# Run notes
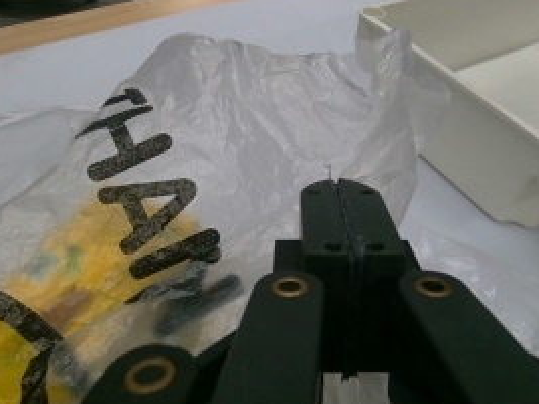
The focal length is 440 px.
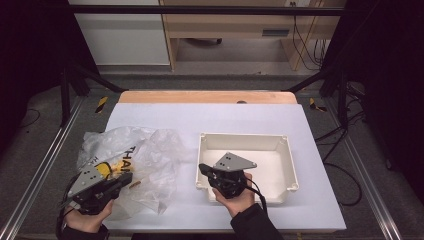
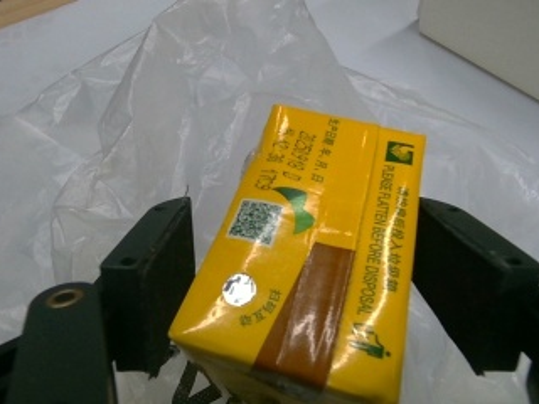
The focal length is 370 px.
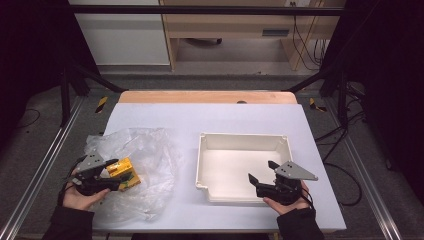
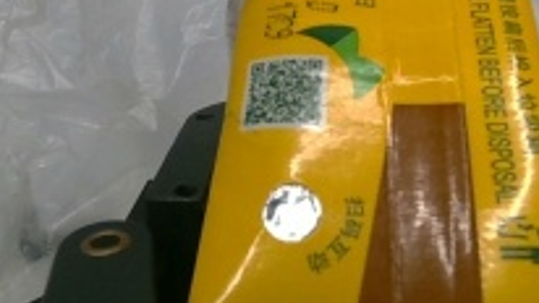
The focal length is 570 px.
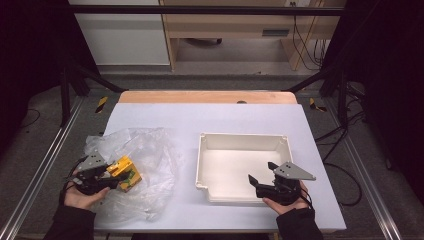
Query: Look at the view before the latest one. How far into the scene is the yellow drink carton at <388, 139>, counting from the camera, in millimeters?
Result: ~64 mm
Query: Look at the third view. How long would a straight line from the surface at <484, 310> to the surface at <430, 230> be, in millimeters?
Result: ~22 mm
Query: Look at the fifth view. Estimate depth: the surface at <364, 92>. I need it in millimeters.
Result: ~66 mm
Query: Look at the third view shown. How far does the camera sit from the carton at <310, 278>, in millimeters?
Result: ~68 mm
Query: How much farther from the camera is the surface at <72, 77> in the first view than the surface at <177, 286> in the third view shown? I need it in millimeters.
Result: 306 mm
